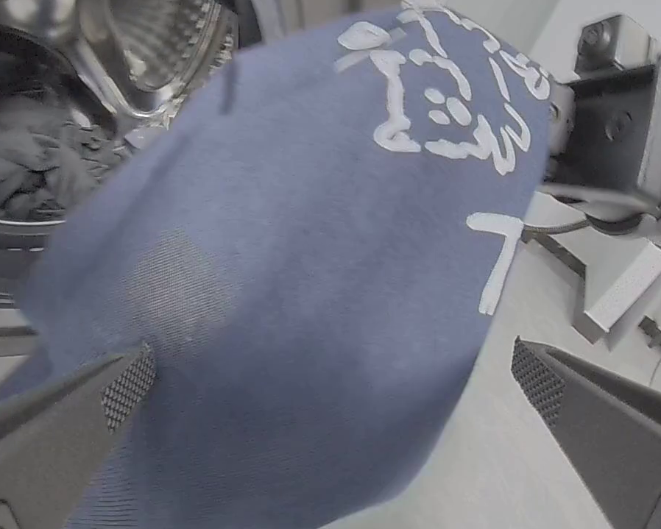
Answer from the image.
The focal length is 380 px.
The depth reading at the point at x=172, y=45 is 482 millimetres.
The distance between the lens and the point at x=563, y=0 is 1771 millimetres.
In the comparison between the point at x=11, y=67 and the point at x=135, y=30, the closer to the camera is the point at x=11, y=67.
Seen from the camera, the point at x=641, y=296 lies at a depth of 1484 millimetres.
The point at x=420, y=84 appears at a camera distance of 100 millimetres.
